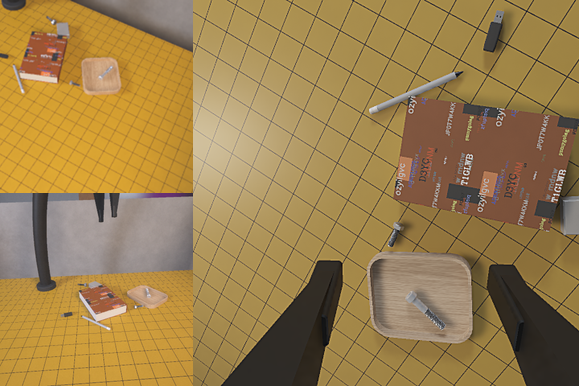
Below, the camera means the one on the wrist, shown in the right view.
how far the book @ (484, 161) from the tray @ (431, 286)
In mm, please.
183
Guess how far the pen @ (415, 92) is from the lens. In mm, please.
411
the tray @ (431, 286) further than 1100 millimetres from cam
No
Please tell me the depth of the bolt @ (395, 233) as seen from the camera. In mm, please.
451
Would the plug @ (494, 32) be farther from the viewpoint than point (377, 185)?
No
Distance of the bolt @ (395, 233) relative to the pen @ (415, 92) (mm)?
178
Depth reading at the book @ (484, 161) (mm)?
381
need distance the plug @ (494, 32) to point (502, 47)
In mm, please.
20
